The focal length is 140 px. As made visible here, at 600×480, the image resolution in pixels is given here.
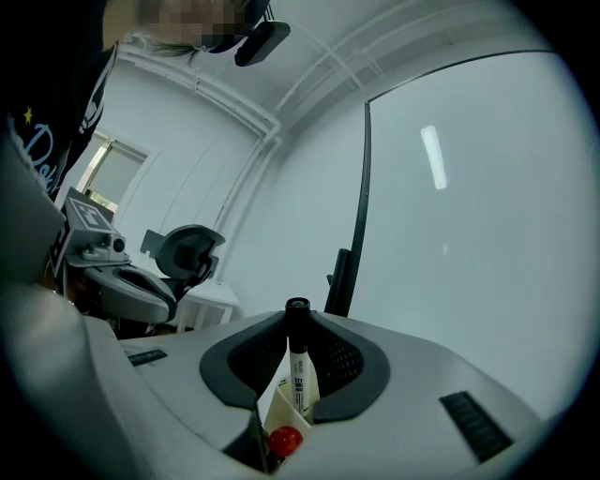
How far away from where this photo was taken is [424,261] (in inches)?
13.66

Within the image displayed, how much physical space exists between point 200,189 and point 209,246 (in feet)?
4.303

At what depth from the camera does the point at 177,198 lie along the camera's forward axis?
3.858ft

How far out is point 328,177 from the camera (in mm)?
919

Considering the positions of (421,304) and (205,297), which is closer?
(421,304)

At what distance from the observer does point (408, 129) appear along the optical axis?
20.72 inches

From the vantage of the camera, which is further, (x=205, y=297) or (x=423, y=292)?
(x=205, y=297)

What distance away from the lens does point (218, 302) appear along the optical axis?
82.1cm

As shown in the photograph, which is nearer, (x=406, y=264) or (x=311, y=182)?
(x=406, y=264)

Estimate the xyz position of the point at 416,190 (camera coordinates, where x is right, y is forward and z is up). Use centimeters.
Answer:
(44.1, 43.3, 18.2)

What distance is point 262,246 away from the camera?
1263 millimetres

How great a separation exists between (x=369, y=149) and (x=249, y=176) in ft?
5.665

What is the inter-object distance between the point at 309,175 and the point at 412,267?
1.025m

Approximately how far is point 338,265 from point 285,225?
0.907 m

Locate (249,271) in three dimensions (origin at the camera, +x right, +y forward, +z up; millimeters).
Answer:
(-474, 1269, -306)

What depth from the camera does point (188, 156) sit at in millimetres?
1217

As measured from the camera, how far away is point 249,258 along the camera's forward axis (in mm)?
1385

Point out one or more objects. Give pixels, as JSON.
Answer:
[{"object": "whiteboard marker", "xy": [302, 374]}]
